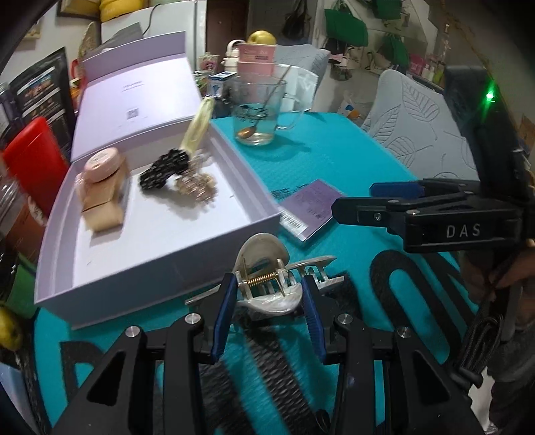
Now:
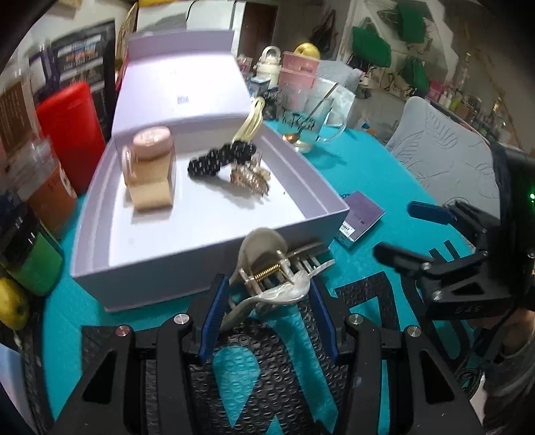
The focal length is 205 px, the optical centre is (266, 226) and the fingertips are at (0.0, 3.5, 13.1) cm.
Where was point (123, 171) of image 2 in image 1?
[79, 197]
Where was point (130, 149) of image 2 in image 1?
[83, 174]
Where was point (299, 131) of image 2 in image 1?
[255, 123]
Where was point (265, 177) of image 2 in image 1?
[209, 182]
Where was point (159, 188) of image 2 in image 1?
[110, 208]
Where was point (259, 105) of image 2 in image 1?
[208, 105]
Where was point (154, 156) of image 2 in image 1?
[104, 178]
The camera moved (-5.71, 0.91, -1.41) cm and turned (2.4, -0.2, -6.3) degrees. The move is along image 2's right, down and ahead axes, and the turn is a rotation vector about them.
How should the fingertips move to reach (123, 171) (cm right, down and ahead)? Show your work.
In image 1: (79, 197)
Lens distortion: too large to triangulate
Estimated depth ~ 17.9 cm
Right of the camera ~ -15.6 cm
Down from the camera ~ -5.9 cm
From the fingertips = (right, down, depth) - fingertips = (-15.6, -5.9, 17.9) - (0.0, 3.5, 13.1) = (-15.6, -9.4, 4.8) cm
Would closing now pinch that exact spot? no
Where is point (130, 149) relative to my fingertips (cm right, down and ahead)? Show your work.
In image 1: (83, 174)
Lens distortion: too large to triangulate
Estimated depth ~ 18.6 cm
Right of the camera ~ -15.6 cm
Down from the camera ~ -8.8 cm
From the fingertips = (right, down, depth) - fingertips = (-15.6, -8.8, 18.6) - (0.0, 3.5, 13.1) = (-15.6, -12.3, 5.5) cm
Would closing now pinch that exact spot? no
